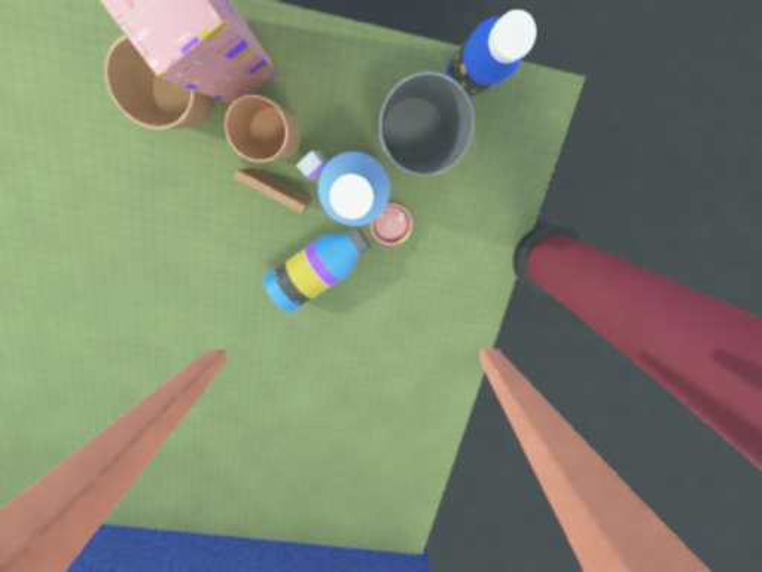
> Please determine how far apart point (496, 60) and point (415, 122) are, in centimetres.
12.8
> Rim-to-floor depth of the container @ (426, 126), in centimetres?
9.5
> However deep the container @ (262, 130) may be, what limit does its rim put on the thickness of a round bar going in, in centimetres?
5.4
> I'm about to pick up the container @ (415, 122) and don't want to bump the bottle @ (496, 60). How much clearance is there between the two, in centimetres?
1.6
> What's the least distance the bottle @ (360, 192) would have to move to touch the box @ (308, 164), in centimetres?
0.6
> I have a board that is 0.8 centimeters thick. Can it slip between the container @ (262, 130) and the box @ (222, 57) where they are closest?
Yep
